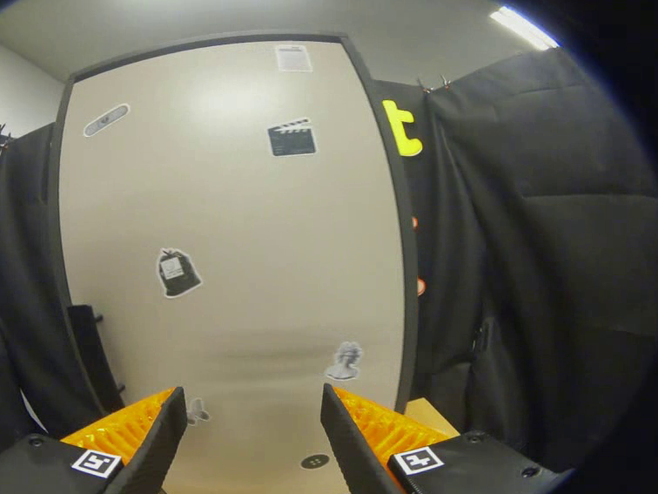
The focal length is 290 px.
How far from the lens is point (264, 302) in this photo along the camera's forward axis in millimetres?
246

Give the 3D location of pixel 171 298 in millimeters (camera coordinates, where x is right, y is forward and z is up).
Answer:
(-146, 226, -53)

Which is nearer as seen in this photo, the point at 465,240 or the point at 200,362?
the point at 200,362

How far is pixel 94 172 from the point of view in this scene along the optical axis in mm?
205

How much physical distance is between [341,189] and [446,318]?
877 millimetres

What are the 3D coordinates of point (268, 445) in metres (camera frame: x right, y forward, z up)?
(-0.054, 0.251, -0.268)

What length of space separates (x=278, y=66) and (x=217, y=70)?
0.070 m

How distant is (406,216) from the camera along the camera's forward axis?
0.291m

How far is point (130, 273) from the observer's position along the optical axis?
21.5cm

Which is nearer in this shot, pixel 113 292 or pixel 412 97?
pixel 113 292

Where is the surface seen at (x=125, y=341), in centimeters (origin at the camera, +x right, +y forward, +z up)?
(-20.0, 21.0, -10.8)

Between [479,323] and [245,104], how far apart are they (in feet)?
3.429

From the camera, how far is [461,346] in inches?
35.76

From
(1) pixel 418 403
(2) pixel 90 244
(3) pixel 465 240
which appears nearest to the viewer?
(2) pixel 90 244

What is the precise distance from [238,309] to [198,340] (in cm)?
5.5

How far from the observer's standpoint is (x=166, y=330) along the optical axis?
0.223 m

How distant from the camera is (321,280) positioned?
25.7cm

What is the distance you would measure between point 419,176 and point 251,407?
98.3 cm

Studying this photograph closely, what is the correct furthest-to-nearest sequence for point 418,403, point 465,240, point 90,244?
point 465,240 > point 418,403 > point 90,244

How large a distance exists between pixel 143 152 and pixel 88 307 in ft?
0.605

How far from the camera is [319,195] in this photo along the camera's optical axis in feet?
0.851

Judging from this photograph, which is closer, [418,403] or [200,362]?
[200,362]

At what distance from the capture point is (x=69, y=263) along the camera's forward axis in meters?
0.195
